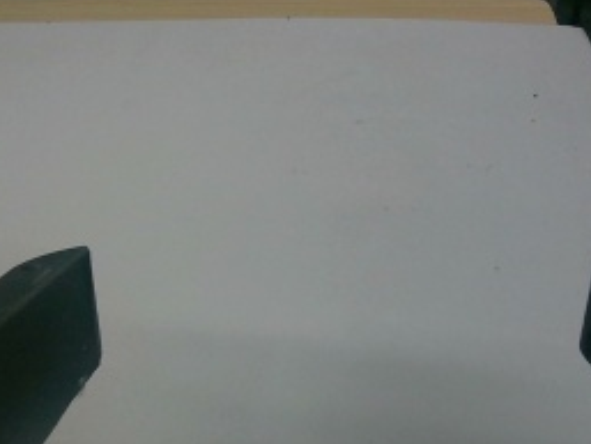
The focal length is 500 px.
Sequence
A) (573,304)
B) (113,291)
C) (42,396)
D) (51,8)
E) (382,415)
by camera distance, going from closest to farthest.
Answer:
(42,396) → (382,415) → (573,304) → (113,291) → (51,8)

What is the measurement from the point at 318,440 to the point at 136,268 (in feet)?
0.358

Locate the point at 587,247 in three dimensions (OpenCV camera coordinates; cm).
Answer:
(12.0, 1.0, 20.5)

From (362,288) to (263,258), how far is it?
45mm

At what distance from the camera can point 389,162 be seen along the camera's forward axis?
0.251 metres

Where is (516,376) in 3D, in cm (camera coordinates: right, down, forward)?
(7.6, 5.3, 17.1)

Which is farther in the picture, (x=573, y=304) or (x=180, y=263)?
(x=180, y=263)

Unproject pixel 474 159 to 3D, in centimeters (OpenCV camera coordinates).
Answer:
(8.8, -3.0, 24.8)

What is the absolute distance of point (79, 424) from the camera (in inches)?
6.79

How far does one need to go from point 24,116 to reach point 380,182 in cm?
22.9

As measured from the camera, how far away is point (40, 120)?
0.308m

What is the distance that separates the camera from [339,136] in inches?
10.60

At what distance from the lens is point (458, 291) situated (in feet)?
0.644

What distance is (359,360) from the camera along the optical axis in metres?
0.180

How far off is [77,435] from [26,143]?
190 mm

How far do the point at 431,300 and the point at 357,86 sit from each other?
155 mm

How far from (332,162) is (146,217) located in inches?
3.78

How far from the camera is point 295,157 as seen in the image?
10.27 inches

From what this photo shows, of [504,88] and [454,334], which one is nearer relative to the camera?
[454,334]

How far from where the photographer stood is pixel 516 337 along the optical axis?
181 millimetres

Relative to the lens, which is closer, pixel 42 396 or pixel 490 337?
pixel 42 396

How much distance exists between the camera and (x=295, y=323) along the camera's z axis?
19.3cm

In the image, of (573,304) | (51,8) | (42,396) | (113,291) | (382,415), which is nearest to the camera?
(42,396)
